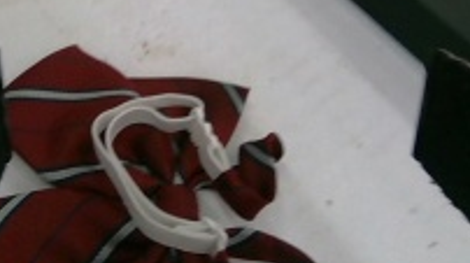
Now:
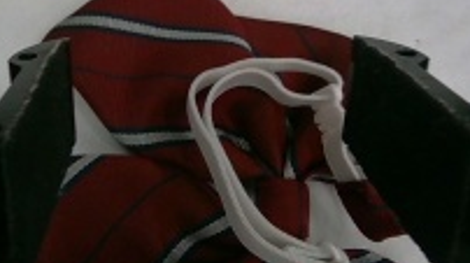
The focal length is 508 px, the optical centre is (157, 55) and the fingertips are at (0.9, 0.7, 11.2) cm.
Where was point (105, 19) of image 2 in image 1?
[26, 92]
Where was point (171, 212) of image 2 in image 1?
[91, 226]
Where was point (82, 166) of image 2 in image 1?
[17, 202]
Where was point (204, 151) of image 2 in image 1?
[108, 171]
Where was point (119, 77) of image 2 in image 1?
[41, 132]
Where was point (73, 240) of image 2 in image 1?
[14, 260]
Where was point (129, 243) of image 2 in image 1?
[59, 256]
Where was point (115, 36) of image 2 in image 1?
[35, 102]
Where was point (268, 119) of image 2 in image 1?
[159, 147]
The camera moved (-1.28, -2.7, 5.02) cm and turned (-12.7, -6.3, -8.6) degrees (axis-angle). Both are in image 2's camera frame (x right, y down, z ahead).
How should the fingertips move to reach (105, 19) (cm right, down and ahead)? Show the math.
Match in image 1: (26, 92)
Lens distortion: small
With the camera's turn undone = (26, 92) rotated by (12.7, 6.3, 8.6) degrees = (87, -36)
Disparity in y = -36 - 19 = -55 px
Pixels from centre = -36 - 55 = -91 px
Depth = (focal length * move down - pixels from centre * move ahead) / disparity = (508 * (-2.7) - (-91) * 5.02) / (-55) = (-1371.6 - (-456.82)) / (-55) = -914.78 / (-55) = 16.6 cm
Right of the camera = (x - centre x) * depth / focal length = (105 - 157) * 16.6 / 508 = -1.7 cm
Down from the camera = (y - centre y) * depth / focal length = (19 - 55) * 16.6 / 508 = -1.2 cm
Offset = (right, down, depth) - fingertips = (-1.7, -1.2, 16.6) - (0.9, 0.7, 11.2) = (-2.6, -1.9, 5.4) cm
Would closing now pinch that exact spot? no
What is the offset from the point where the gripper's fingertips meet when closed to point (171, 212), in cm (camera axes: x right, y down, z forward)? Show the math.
Match in image 1: (91, 226)
Lens distortion: small
With the camera's turn undone = (91, 226) rotated by (12.7, 6.3, 8.6) degrees = (134, 100)
Disparity in y = 100 - 212 = -112 px
Pixels from centre = 100 - 55 = 45 px
Depth = (focal length * move down - pixels from centre * move ahead) / disparity = (508 * (-2.7) - 45 * 5.02) / (-112) = (-1371.6 - 225.9) / (-112) = -1597.5 / (-112) = 14.3 cm
Right of the camera = (x - centre x) * depth / focal length = (171 - 157) * 14.3 / 508 = 0.4 cm
Down from the camera = (y - centre y) * depth / focal length = (212 - 55) * 14.3 / 508 = 4.4 cm
Offset = (right, down, depth) - fingertips = (0.4, 4.4, 14.3) - (0.9, 0.7, 11.2) = (-0.5, 3.7, 3.1) cm
Would closing now pinch that exact spot? no
